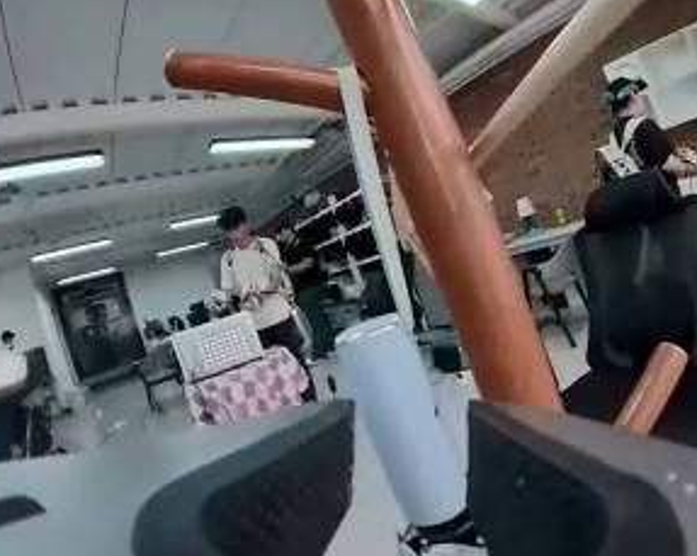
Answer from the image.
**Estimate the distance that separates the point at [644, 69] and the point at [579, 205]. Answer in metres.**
1.367 metres.

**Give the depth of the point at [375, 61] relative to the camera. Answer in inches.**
5.1 inches.

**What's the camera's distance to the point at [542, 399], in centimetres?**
13.2 centimetres.

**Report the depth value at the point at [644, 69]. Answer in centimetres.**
195.8 centimetres.

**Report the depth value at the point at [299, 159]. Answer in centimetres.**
504.6 centimetres.

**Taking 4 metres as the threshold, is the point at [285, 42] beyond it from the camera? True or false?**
False.

